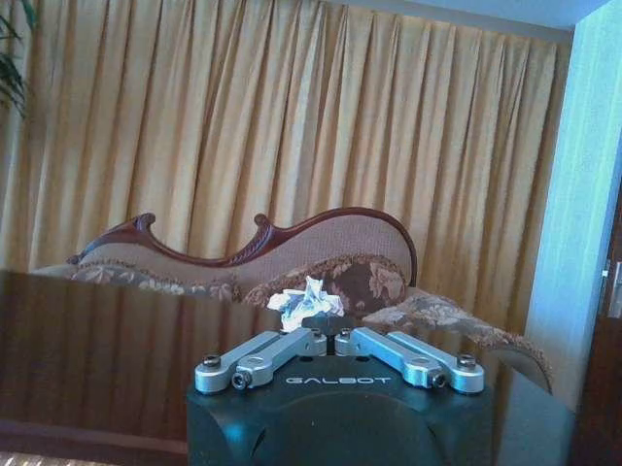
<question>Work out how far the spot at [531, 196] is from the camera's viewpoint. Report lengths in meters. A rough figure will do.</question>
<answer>2.5m.</answer>
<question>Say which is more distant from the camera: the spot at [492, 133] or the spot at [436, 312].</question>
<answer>The spot at [492, 133].</answer>
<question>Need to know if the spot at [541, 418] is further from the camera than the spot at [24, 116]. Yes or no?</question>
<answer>No.</answer>
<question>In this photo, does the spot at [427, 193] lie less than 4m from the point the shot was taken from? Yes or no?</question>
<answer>Yes.</answer>
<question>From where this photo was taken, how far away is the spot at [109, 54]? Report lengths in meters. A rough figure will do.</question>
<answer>2.3m.</answer>
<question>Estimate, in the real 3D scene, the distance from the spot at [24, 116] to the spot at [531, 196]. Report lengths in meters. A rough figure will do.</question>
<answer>3.3m.</answer>
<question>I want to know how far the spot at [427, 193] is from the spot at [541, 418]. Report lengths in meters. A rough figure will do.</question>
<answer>2.2m.</answer>
